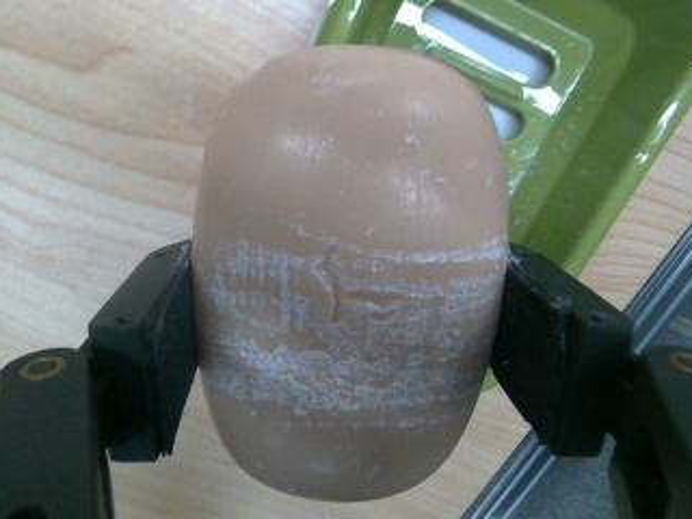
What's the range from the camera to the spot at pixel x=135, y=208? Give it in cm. 15
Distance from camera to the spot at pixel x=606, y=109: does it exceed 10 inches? no
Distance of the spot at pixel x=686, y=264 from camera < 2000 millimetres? yes
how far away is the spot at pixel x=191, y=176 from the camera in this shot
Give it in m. 0.15
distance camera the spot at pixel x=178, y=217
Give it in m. 0.16
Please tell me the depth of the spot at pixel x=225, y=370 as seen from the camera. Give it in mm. 80
